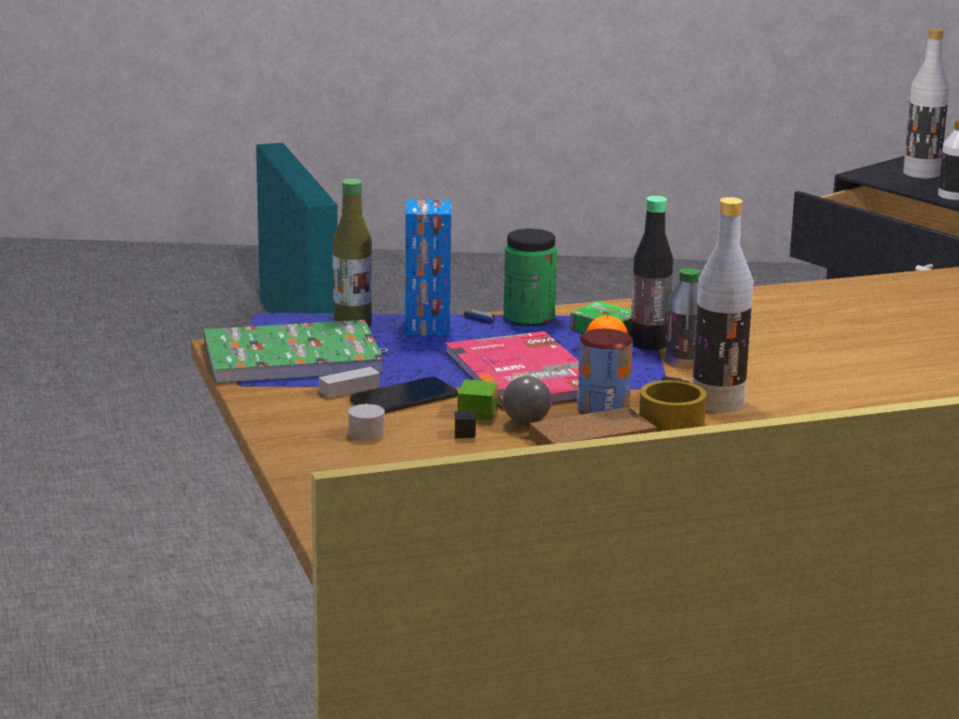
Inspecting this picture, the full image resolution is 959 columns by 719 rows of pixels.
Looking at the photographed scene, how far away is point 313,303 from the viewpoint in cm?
501.2

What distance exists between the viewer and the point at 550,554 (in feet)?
7.924

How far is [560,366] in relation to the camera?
2971 mm

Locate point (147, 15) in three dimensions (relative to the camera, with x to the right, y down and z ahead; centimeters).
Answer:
(-95.6, -99.1, 581.7)

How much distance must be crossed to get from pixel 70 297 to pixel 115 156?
57.4 cm

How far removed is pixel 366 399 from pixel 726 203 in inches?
22.56

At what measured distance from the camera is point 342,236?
3.093m

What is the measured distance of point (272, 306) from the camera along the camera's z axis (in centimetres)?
544.1

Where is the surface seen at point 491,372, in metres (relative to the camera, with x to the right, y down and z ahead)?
(0.017, 0.018, 2.945)

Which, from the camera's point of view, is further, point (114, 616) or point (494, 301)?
point (494, 301)

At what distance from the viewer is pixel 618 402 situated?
2.821 metres

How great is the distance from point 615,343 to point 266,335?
0.570 meters

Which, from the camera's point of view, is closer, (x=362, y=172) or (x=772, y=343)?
(x=772, y=343)

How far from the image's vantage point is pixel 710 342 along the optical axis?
2.822 metres

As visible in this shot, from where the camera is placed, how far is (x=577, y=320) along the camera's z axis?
314.4 centimetres

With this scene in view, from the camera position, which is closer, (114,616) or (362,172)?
(114,616)

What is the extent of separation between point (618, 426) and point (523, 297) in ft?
1.497
